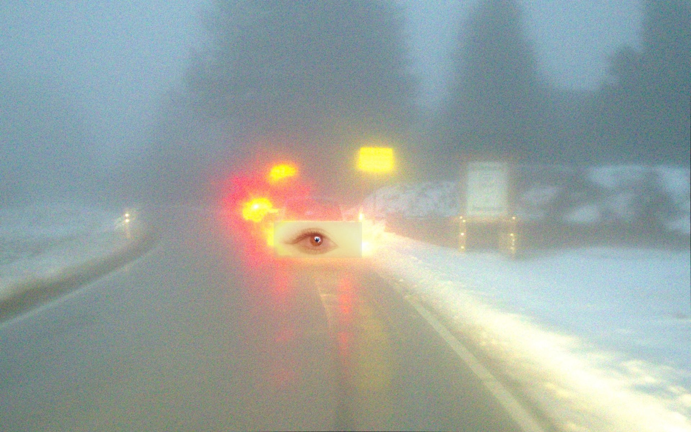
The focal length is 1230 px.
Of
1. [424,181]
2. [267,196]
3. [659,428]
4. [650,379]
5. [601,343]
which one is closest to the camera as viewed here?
[659,428]

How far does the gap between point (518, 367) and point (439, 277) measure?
348 inches

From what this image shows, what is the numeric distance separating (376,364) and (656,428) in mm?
27212

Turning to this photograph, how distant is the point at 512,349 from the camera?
12003mm

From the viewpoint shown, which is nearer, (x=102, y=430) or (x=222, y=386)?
(x=102, y=430)

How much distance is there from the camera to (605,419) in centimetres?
827

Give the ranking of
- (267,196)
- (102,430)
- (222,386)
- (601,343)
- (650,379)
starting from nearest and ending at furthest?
(102,430), (650,379), (222,386), (601,343), (267,196)

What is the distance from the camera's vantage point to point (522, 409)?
8.83m

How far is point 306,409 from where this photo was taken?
28.4 feet

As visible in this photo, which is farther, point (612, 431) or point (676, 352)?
point (676, 352)

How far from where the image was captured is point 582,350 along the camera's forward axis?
11003mm

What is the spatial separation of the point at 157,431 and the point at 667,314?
33.9 feet

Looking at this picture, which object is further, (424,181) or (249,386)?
(424,181)

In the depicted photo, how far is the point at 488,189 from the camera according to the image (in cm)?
2825

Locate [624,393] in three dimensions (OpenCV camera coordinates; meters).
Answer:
(1.98, 1.27, 8.65)

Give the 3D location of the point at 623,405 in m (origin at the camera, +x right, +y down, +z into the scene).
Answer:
(1.93, 1.33, 8.51)

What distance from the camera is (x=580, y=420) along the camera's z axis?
334 inches

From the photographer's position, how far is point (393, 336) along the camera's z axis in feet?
113

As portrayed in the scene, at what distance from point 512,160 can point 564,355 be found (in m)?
17.6

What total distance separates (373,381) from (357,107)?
7623mm

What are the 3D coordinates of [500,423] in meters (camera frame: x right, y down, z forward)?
(1.06, 1.42, 8.32)

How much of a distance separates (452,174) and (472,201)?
6.22m

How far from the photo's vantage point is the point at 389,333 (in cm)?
3458
